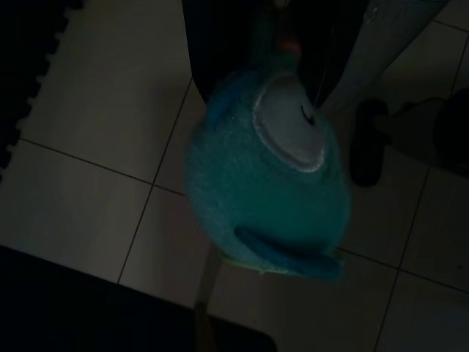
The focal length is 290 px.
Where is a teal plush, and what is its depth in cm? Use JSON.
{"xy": [264, 176], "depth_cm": 6.5}
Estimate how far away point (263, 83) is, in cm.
6.8
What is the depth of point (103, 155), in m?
0.66
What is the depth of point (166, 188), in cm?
66.5
